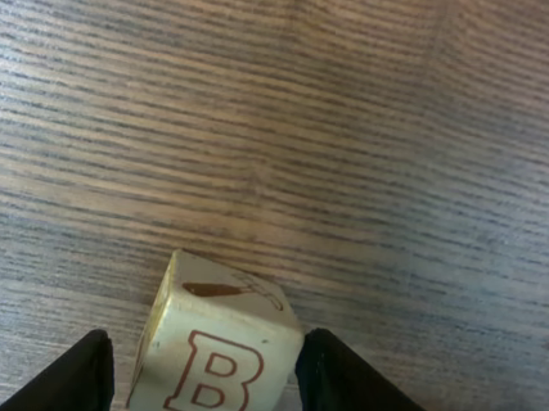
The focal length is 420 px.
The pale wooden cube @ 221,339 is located 10 millimeters from the end effector's fingertips.
